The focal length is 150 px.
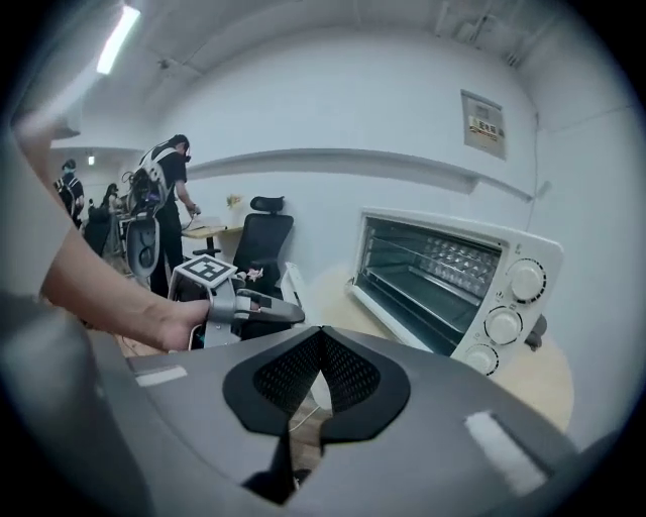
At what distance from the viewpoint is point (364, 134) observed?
93.2 centimetres

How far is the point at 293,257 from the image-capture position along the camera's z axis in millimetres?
1480

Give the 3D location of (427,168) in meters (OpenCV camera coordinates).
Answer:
(0.817, -0.682, 0.985)

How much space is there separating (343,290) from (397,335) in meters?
0.243

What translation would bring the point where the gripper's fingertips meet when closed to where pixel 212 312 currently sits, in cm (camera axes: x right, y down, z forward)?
(-11.4, 1.1, 3.0)

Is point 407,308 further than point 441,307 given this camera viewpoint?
Yes

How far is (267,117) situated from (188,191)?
1.618m

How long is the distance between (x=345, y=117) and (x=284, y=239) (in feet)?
3.622

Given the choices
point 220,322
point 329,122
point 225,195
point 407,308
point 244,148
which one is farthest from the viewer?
point 225,195

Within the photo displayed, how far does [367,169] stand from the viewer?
1113mm

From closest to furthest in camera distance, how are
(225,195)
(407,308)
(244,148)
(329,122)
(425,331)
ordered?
(425,331) → (407,308) → (329,122) → (244,148) → (225,195)

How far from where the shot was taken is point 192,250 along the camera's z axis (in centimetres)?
187.4

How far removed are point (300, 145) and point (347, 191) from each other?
0.539 meters

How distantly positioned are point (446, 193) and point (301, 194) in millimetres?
1235

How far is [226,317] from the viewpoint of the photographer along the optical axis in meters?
0.145

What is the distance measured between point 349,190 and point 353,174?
0.452 ft

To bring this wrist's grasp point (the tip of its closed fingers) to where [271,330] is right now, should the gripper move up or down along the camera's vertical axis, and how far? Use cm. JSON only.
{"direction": "down", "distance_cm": 5.8}

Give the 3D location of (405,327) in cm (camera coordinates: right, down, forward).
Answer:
(17.3, 16.0, 28.7)

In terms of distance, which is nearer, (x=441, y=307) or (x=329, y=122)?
(x=441, y=307)

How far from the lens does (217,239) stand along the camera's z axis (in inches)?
63.43

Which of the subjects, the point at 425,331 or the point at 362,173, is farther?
the point at 362,173

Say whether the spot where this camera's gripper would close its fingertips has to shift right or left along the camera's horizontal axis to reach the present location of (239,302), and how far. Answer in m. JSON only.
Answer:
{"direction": "left", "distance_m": 0.103}

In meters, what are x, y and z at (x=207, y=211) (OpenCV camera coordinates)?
(-1.516, -0.543, 1.644)

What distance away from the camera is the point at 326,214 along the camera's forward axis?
4.238 ft

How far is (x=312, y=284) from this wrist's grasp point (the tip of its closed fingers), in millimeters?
411

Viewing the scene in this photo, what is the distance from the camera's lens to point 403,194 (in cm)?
109.3

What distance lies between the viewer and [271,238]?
1.268m
